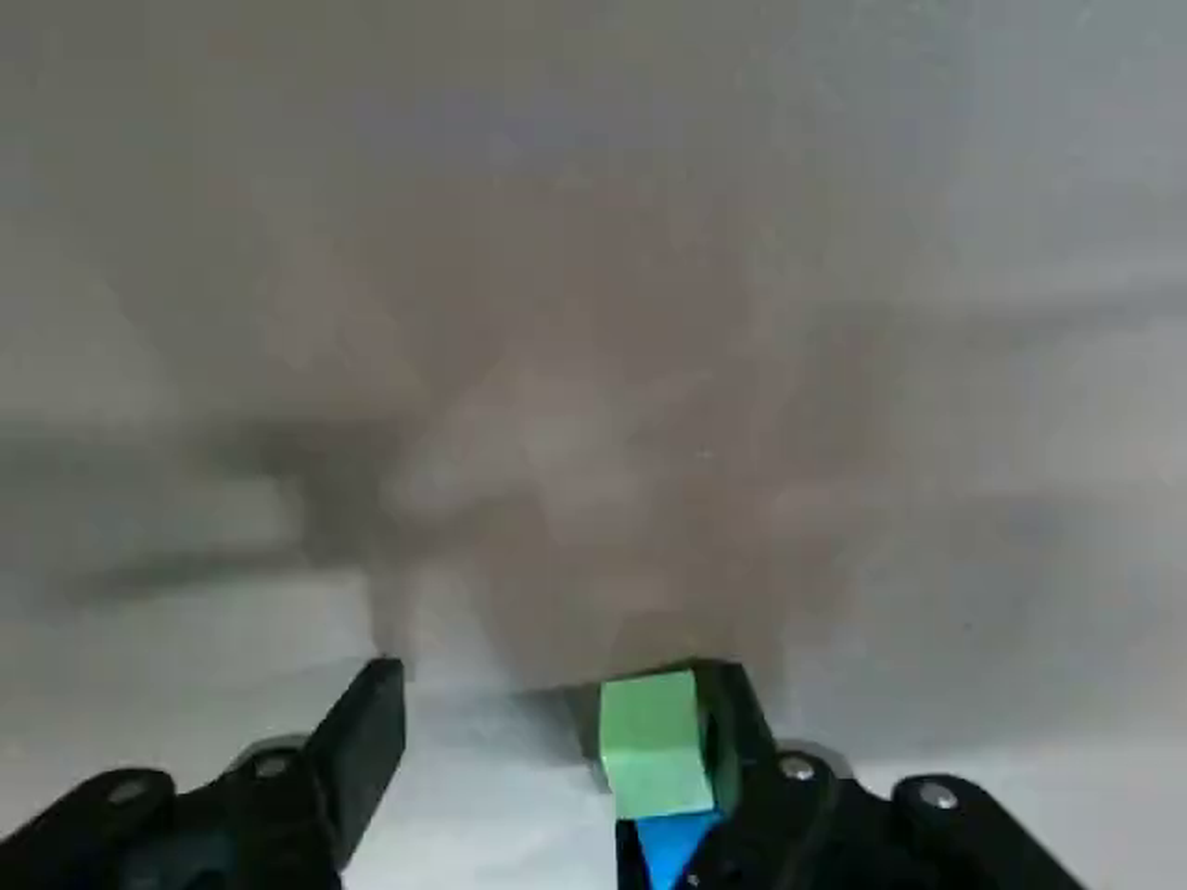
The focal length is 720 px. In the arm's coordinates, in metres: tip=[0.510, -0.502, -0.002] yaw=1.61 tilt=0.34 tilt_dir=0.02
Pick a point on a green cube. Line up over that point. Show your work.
Green cube: at (653, 744)
Where the gripper would land: (558, 688)
Gap right in the image ≈ 0.019 m
Gap up in the image ≈ 0.007 m (as if seen from straight overhead; perspective puts the point's pixel below the landing spot)
Image right, in the arm's axes = (cos(yaw), sin(yaw)) = (cos(1.61), sin(1.61)) = (-0.039, 0.999)
Image up, in the arm's axes = (-sin(yaw), cos(yaw)) = (-0.999, -0.039)
Move = gap right × image right + gap up × image up = 0.019 × (-0.039, 0.999) + 0.007 × (-0.999, -0.039) = (-0.008, 0.019) m
Target = tip + move = (0.510, -0.502) + (-0.008, 0.019) = (0.502, -0.483) m
Distance to move = √((-0.008)² + 0.019²) = 0.021 m
Already lined up (within 0.02 m)? 0.021 ≥ 0.02, so no
